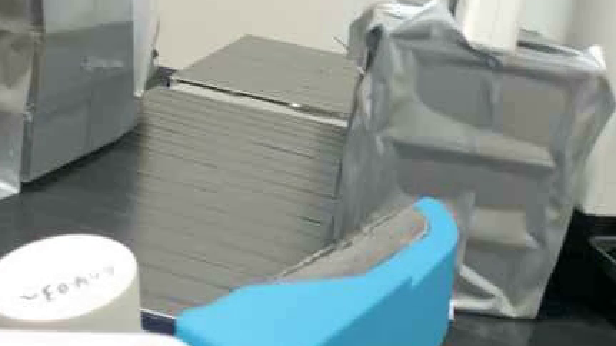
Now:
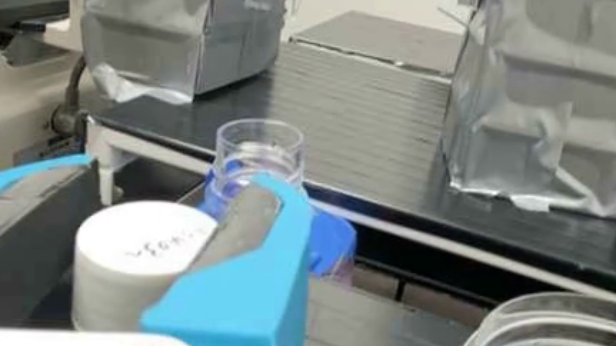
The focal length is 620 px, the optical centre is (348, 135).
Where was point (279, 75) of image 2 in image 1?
[145, 137]
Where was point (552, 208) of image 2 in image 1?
[457, 311]
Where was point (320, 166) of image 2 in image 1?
[177, 281]
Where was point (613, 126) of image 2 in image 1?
[521, 217]
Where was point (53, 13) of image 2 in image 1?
out of view
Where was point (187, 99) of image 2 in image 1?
[13, 190]
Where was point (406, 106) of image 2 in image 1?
[296, 169]
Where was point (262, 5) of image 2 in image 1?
[113, 61]
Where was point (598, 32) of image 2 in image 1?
[499, 113]
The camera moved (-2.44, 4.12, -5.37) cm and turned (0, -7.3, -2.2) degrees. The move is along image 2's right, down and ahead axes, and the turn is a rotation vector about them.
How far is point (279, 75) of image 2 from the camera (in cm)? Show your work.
Match in image 1: (145, 137)
Lens distortion: small
Corrected for the turn = (145, 137) rotated by (0, 7.3, 2.2) degrees = (229, 131)
Parallax in y = 131 - 75 = 56 px
Pixels from centre = 131 - 135 = -4 px
Depth = (focal length * move down - pixels from centre * move ahead) / parallax = (620 * 4.12 - (-4) * (-5.37)) / 56 = (2554.4 - 21.48) / 56 = 2532.92 / 56 = 45.2 cm
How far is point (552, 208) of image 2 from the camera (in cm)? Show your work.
Match in image 1: (457, 311)
Lens distortion: small
Corrected for the turn = (457, 311) rotated by (0, 7.3, 2.2) degrees = (534, 322)
Parallax in y = 322 - 208 = 114 px
Pixels from centre = 322 - 135 = 187 px
Depth = (focal length * move down - pixels from centre * move ahead) / parallax = (620 * 4.12 - 187 * (-5.37)) / 114 = (2554.4 - (-1004.19)) / 114 = 3558.59 / 114 = 31.2 cm
